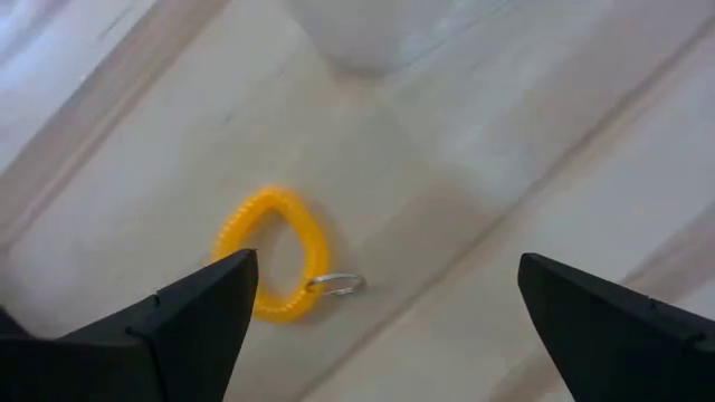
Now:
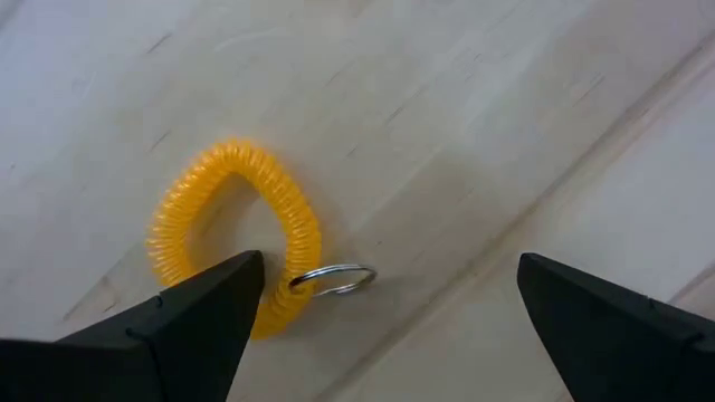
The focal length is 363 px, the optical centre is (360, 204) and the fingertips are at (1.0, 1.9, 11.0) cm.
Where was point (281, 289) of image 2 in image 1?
[299, 289]
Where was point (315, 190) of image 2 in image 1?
[328, 218]
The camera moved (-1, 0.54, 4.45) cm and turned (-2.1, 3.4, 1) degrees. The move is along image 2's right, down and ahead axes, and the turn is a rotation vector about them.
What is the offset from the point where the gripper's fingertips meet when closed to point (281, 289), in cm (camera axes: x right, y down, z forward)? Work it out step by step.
In image 1: (299, 289)
Lens distortion: small
Without the rotation = (299, 289) rotated by (2.1, -3.4, -1) degrees = (279, 277)
Shift in y = 277 − 289 = -12 px
Pixels from centre = 277 − 204 = 73 px
Depth = (focal length × move down − pixels from centre × move ahead) ÷ shift = (363 × 0.54 − 73 × 4.45) ÷ (-12) = (196.02 − 324.85) ÷ (-12) = -128.83 ÷ (-12) = 10.7 cm
Right of the camera = (x − centre x) × depth ÷ focal length = (281 − 360) × 10.7 ÷ 363 = -2.3 cm
Down from the camera = (y − centre y) × depth ÷ focal length = (289 − 204) × 10.7 ÷ 363 = 2.5 cm
From the fingertips = (right, down, depth) − fingertips = (-2.3, 2.5, 10.7) − (1.0, 1.9, 11.0) = (-3.3, 0.6, -0.3) cm
Between the fingers? maybe
